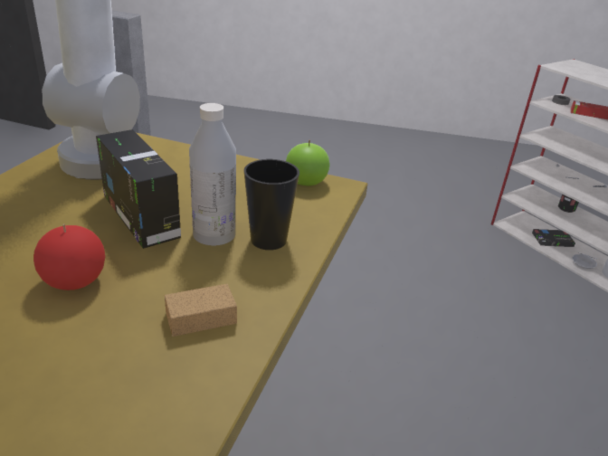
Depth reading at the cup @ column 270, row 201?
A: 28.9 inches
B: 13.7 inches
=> A
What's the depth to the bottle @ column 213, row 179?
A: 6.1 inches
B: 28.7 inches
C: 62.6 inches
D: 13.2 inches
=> B
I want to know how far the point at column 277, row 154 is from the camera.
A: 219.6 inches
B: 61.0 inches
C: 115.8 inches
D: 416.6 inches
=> C
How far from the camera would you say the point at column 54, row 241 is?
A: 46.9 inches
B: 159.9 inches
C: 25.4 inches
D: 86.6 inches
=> C
